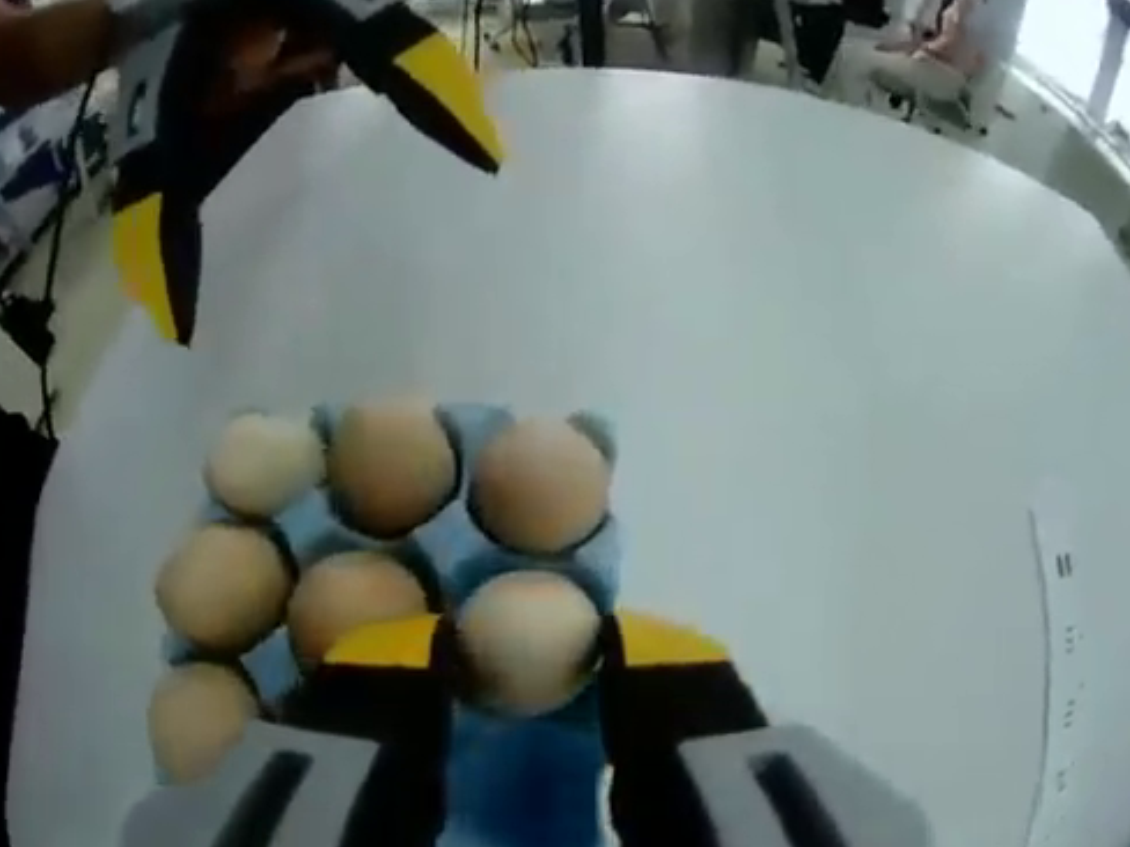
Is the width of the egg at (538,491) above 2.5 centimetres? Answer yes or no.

Yes.

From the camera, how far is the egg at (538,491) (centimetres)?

12.9 centimetres.

